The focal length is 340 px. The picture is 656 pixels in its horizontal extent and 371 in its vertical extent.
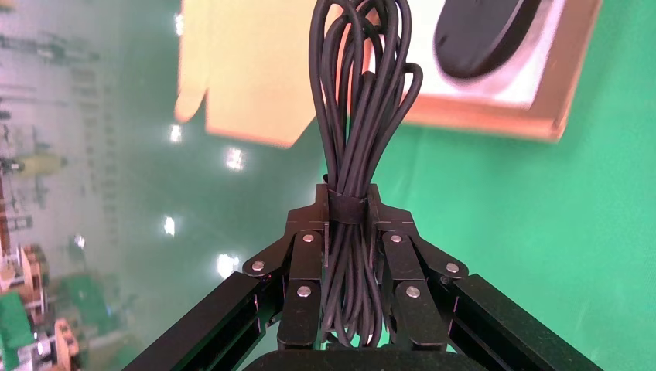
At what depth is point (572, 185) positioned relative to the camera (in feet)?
0.75

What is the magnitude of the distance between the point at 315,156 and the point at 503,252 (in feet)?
0.67

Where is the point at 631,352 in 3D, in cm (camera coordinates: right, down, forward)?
(20.1, 10.9, 22.3)

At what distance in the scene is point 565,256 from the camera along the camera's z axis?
0.780ft

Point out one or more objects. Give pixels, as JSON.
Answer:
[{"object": "data cable", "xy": [358, 148]}]

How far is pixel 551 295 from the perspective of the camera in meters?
0.25

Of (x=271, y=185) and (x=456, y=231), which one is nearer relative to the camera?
(x=456, y=231)

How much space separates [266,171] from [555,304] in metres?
0.32

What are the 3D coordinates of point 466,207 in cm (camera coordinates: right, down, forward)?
(11.3, 1.5, 27.6)

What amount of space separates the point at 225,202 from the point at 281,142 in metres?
0.21

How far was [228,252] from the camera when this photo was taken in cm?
50.5

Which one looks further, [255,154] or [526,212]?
[255,154]

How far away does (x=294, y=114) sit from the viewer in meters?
0.31

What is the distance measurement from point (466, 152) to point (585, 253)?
0.11 meters

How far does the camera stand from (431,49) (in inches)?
10.76

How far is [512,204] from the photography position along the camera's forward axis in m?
0.26

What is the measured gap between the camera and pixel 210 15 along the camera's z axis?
0.38m

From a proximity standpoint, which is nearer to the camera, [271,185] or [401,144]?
[401,144]
